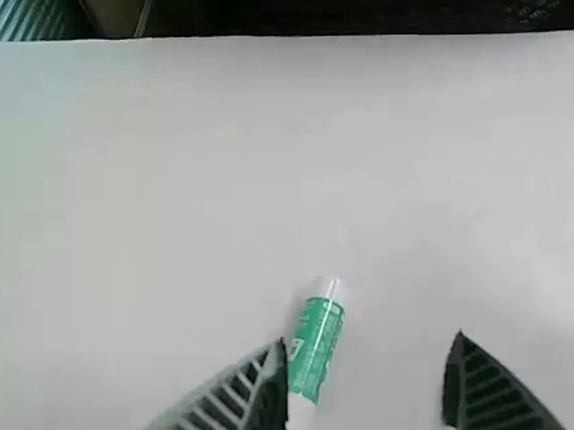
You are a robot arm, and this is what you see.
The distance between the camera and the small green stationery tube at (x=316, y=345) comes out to 261 mm.
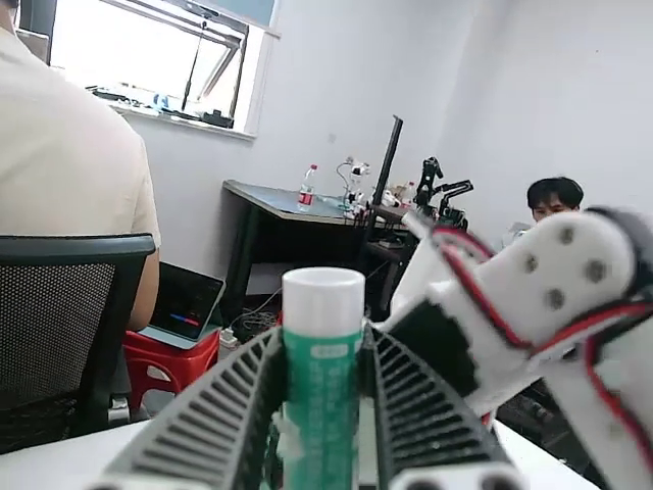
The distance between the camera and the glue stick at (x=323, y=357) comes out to 112 mm.
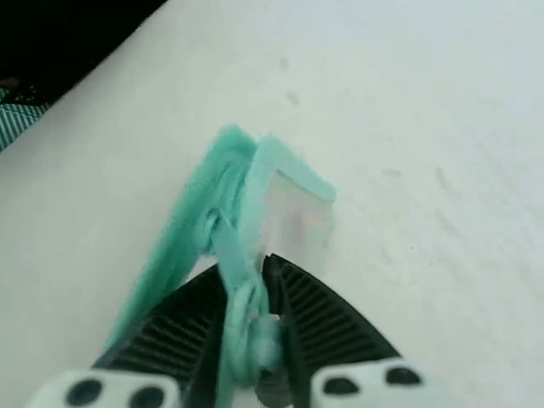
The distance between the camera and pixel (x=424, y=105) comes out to 258 mm.
